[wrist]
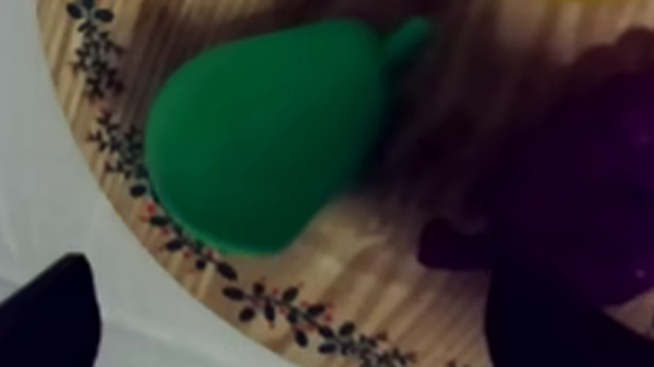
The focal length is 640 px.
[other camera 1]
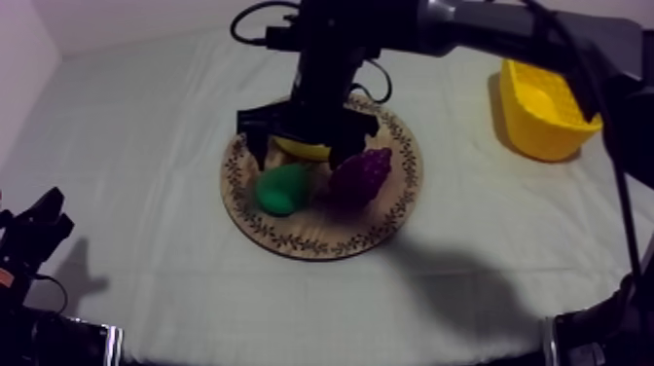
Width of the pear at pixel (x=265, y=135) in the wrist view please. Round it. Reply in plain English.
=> A grasp on the pear at pixel (x=265, y=135) in the wrist view requires a jaw opening of about 5cm.
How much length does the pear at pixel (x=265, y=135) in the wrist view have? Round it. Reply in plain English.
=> Physically, the pear at pixel (x=265, y=135) in the wrist view is about 8cm in length.
